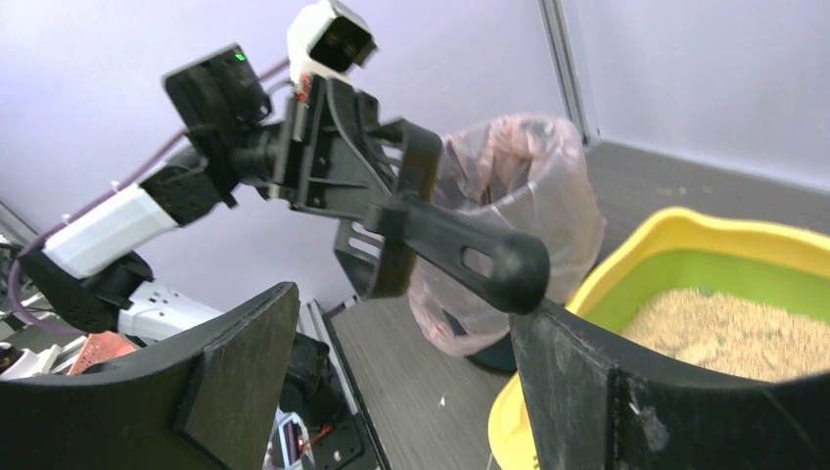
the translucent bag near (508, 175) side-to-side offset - 13.6 cm to the right
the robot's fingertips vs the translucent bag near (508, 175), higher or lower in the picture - lower
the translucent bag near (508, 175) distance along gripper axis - 34.6 cm
